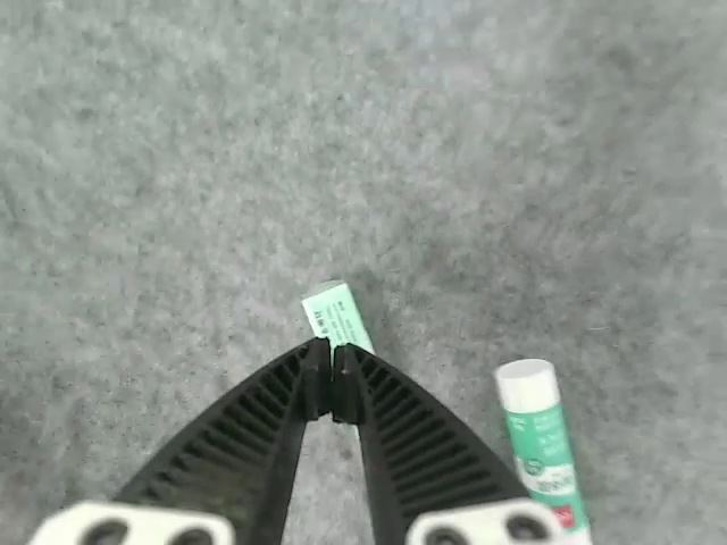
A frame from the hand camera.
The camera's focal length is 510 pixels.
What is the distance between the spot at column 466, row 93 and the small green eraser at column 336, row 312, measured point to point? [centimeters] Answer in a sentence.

A string stretched from the spot at column 466, row 93 to the small green eraser at column 336, row 312 would measure 9.0 cm.

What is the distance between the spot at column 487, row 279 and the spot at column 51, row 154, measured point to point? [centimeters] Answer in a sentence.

A string stretched from the spot at column 487, row 279 to the spot at column 51, row 154 would measure 15.4 cm.

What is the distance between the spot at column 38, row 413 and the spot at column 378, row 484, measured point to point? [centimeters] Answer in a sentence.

A string stretched from the spot at column 38, row 413 to the spot at column 378, row 484 would measure 14.4 cm.

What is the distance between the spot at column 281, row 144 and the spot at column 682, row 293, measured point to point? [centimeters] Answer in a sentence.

A string stretched from the spot at column 281, row 144 to the spot at column 682, row 293 would measure 16.0 cm.

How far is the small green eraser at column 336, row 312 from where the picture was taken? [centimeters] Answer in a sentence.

The camera sees the small green eraser at column 336, row 312 at a depth of 16.2 cm.

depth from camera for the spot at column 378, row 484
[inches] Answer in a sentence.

Relative to the camera, the spot at column 378, row 484 sits at a depth of 3.4 in.

